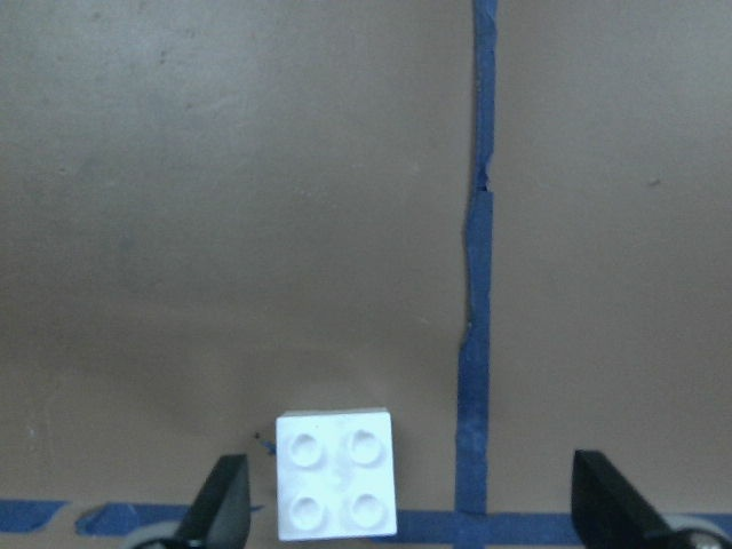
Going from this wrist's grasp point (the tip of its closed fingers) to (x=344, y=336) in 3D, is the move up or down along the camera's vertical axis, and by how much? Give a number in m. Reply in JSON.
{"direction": "up", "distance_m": 0.039}

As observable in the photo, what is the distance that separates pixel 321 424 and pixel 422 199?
0.249 feet

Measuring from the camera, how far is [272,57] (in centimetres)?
17.1

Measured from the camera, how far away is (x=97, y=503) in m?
0.161

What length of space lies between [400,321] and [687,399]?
9.6 cm

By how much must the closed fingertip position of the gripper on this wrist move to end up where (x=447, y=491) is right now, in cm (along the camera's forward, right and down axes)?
(0.5, 1.2, 0.9)

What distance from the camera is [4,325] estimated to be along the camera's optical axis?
0.538 ft

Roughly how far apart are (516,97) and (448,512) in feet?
0.441

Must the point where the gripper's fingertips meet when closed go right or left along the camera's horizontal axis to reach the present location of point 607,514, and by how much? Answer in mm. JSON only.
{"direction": "right", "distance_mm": 44}

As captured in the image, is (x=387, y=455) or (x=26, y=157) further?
(x=26, y=157)

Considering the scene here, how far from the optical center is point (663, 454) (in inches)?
6.60

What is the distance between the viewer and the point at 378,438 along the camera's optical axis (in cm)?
14.4

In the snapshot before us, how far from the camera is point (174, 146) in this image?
6.64 inches

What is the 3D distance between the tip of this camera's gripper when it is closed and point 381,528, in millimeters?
22

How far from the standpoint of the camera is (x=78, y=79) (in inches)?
6.66

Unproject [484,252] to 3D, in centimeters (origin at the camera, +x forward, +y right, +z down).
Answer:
(17.0, 3.6, -0.6)

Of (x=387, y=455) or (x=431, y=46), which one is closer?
(x=387, y=455)

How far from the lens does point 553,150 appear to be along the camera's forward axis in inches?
6.78

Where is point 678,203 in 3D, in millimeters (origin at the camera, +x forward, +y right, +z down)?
(173, 100, -22)

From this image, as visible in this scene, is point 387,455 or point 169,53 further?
point 169,53

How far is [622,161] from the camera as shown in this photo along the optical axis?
0.567 feet

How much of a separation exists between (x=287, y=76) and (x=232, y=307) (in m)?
0.076

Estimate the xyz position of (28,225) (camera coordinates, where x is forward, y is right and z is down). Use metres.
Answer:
(0.166, -0.109, -0.014)

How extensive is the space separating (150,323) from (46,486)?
5.9 cm

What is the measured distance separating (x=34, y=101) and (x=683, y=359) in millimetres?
224
